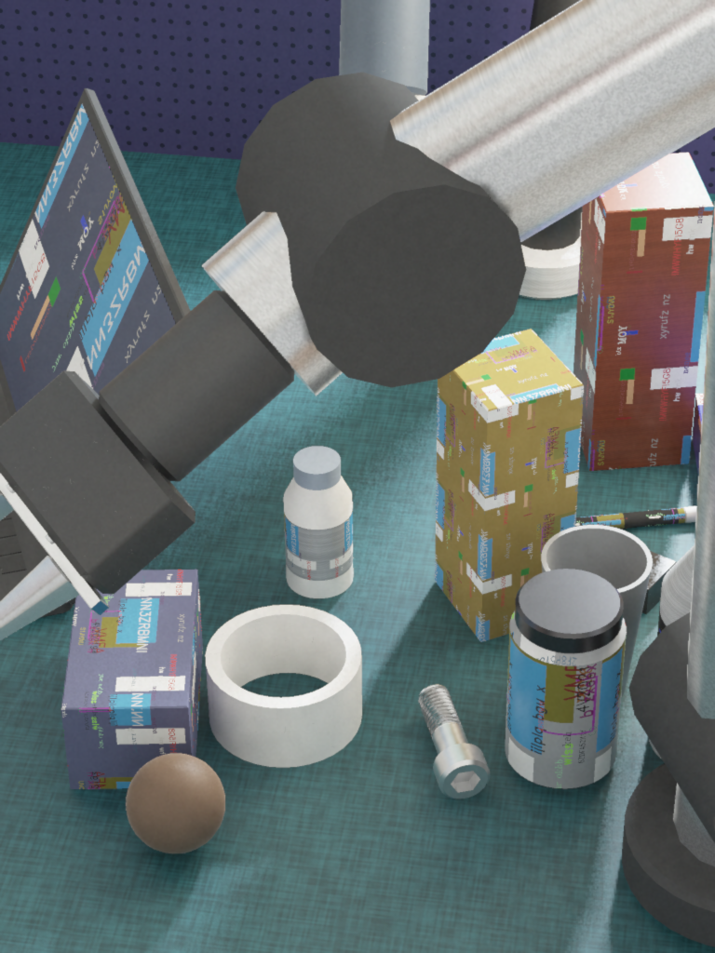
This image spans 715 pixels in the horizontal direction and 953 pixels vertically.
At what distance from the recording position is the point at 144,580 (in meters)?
1.418

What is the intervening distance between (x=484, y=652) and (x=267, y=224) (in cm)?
51.9

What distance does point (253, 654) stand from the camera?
142.9 cm

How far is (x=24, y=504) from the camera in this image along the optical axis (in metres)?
1.027

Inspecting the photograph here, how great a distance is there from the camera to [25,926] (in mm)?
1279

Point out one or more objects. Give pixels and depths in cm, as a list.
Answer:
- box [133, 678]: 134.5 cm

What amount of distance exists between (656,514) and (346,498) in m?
0.225

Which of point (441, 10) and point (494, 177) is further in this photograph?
point (441, 10)

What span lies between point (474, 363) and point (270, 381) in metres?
0.403

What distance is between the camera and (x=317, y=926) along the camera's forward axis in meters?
1.277

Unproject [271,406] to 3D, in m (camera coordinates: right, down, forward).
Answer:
(-0.063, -0.051, 1.679)

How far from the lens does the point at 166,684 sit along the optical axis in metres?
1.341

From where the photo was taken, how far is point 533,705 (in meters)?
1.323

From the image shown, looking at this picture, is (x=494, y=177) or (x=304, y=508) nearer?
(x=494, y=177)

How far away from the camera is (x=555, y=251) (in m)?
1.780

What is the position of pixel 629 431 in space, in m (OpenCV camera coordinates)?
(0.188, -0.031, 1.594)

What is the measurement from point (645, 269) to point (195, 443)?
1.910 ft

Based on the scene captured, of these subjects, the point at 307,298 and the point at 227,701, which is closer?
the point at 307,298
